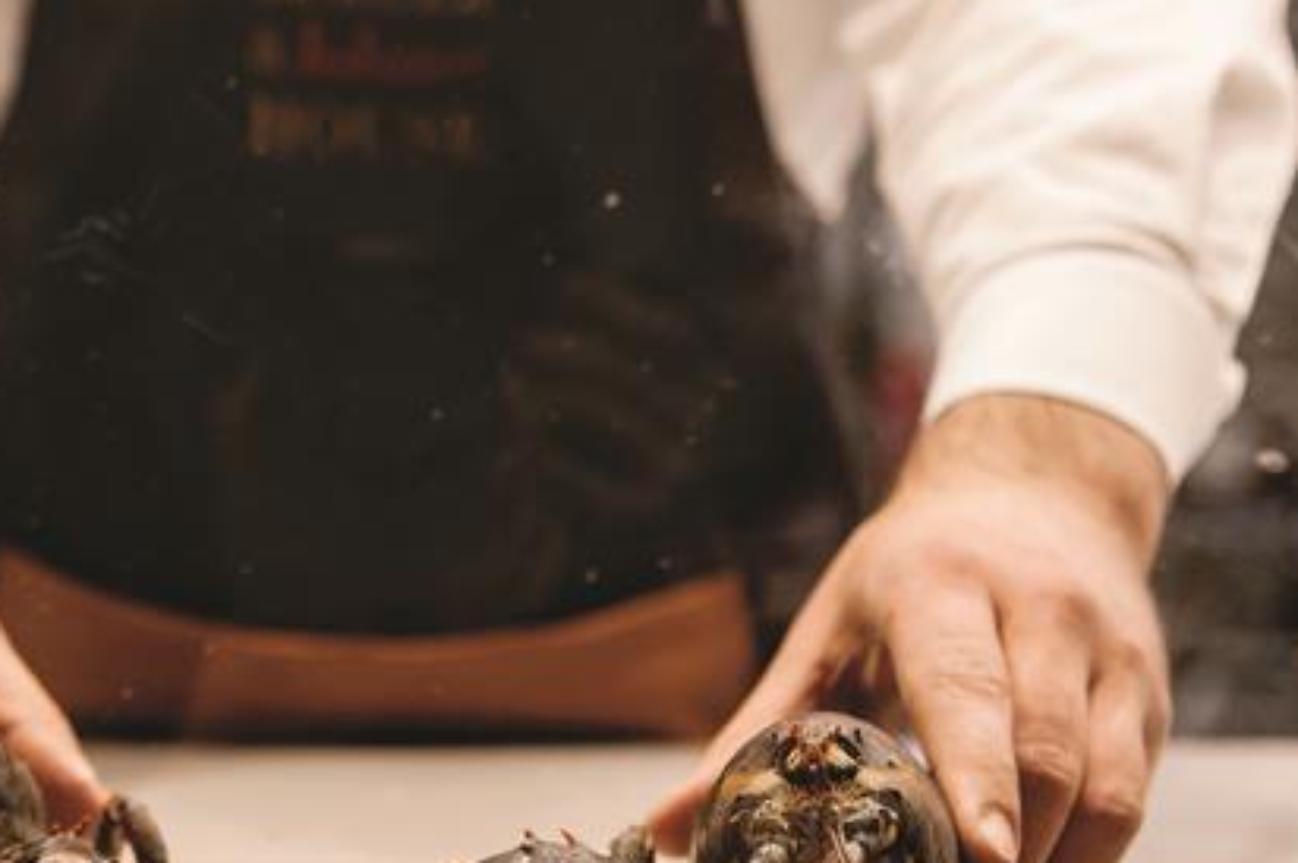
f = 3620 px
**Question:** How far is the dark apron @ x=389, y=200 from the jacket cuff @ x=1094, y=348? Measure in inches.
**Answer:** The distance is about 10.7 in.

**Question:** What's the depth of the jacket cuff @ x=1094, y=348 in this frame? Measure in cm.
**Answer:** It's roughly 127.7 cm from the lens.

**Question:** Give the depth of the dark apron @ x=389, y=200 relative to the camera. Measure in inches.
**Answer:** Roughly 53.8 in.

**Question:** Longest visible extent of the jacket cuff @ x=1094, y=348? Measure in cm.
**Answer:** Roughly 10.7 cm.

